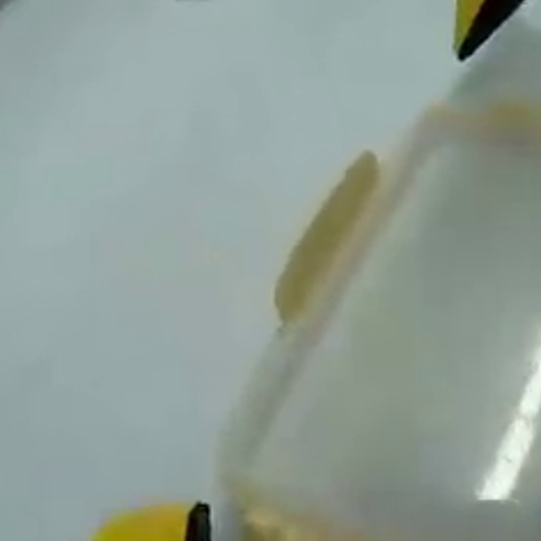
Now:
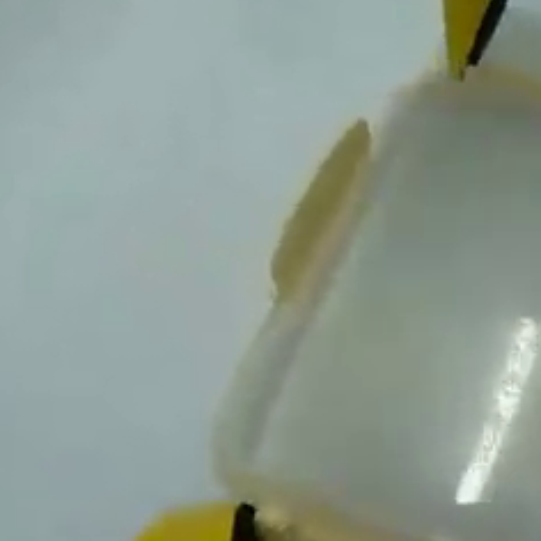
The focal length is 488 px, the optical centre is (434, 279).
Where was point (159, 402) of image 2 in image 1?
[171, 409]
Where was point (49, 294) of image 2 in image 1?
[74, 299]
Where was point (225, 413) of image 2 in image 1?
[231, 424]
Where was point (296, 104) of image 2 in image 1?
[315, 122]
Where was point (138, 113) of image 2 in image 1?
[164, 124]
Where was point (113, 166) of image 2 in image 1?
[138, 176]
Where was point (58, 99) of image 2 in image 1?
[88, 104]
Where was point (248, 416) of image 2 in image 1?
[252, 428]
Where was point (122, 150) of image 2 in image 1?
[147, 160]
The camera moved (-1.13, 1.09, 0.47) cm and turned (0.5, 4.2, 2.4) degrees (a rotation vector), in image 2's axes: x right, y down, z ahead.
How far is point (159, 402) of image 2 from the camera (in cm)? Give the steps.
Match in image 1: (171, 409)
Lens distortion: too large to triangulate
Depth ≈ 13.7 cm
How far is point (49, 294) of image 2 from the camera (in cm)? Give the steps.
Match in image 1: (74, 299)
Lens distortion: too large to triangulate
Depth ≈ 15.6 cm
